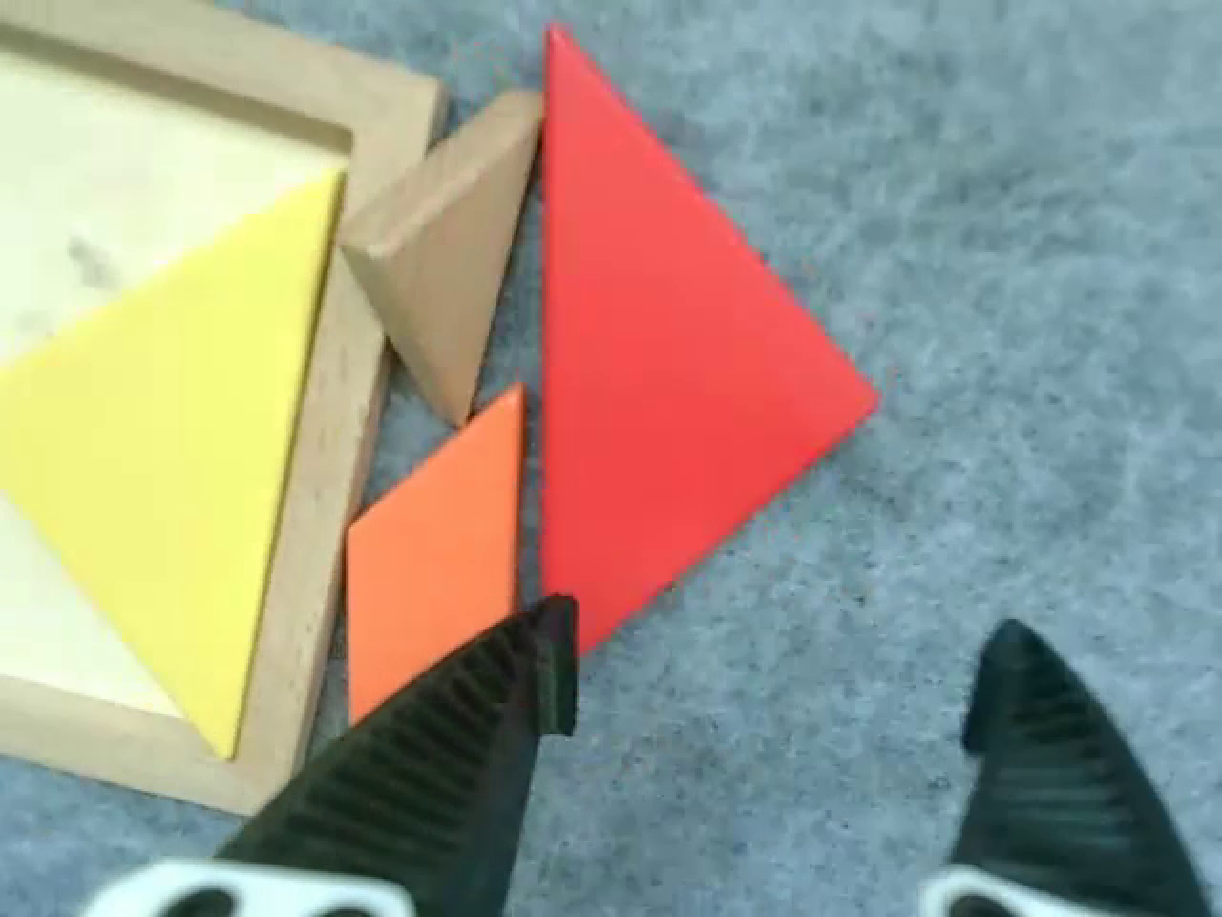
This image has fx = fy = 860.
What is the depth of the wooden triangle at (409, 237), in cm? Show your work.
Physical size ~ 2.1 cm
Edges: (351, 222), (506, 262)
Size in pixels = sqrt((506 - 351)**2 + (262 - 222)**2) = 160 px
Distance = focal length * physical size / size in pixels = 860 * 2.1 / 160 = 11.3 cm
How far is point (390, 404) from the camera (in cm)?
13.1
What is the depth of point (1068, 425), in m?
0.130
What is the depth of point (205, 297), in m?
0.118
